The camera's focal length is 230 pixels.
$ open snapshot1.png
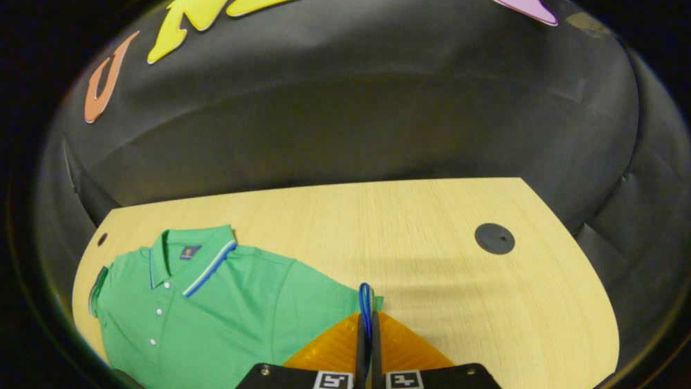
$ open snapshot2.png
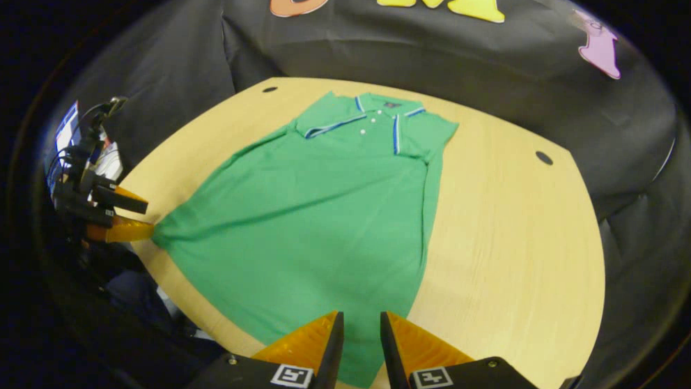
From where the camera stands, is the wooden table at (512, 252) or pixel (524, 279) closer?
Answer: pixel (524, 279)
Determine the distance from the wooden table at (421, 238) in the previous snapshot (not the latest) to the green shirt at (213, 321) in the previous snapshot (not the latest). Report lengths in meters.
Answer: 0.26 meters
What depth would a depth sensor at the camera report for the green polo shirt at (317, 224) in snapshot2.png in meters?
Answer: 0.27 meters
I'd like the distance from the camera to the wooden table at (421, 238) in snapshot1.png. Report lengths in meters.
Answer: 0.25 meters
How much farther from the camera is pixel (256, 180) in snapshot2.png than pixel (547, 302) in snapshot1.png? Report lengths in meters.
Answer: 0.21 meters
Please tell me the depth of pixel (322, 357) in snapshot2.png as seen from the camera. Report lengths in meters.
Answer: 0.08 meters
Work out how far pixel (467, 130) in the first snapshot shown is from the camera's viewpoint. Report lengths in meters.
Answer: 0.30 meters
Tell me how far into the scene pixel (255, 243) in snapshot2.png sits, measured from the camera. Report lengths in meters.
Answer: 0.26 meters
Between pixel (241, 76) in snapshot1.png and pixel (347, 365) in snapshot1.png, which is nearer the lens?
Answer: pixel (347, 365) in snapshot1.png
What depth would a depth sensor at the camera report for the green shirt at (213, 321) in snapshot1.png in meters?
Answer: 0.17 meters
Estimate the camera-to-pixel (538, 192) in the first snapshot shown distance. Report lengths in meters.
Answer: 0.35 meters
